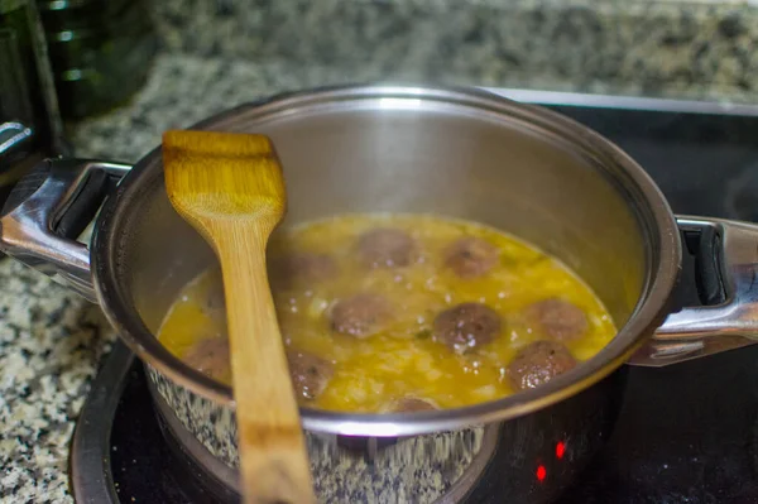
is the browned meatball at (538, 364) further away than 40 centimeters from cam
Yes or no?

Yes.

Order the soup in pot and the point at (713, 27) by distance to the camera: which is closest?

The soup in pot.

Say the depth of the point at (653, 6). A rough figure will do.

80 centimeters.

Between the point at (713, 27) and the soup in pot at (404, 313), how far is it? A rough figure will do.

28 centimeters.

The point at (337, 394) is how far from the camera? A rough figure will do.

62 centimeters.

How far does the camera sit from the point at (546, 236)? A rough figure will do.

72 centimeters.

